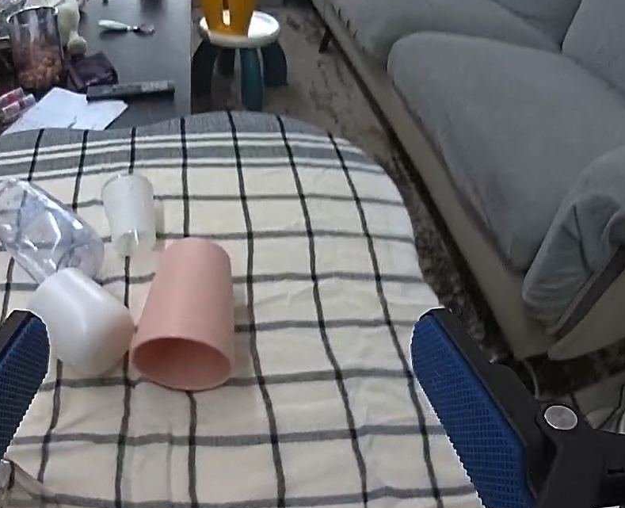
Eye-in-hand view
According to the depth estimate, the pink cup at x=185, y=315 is 32.7 cm from the camera.
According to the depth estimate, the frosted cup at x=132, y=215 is 42.1 cm from the camera.
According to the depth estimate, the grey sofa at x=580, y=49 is 117.5 cm from the camera.
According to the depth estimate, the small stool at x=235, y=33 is 133.7 cm from the camera.
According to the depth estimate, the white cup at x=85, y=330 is 31.9 cm from the camera.
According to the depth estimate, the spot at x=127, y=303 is 40.0 cm from the camera.
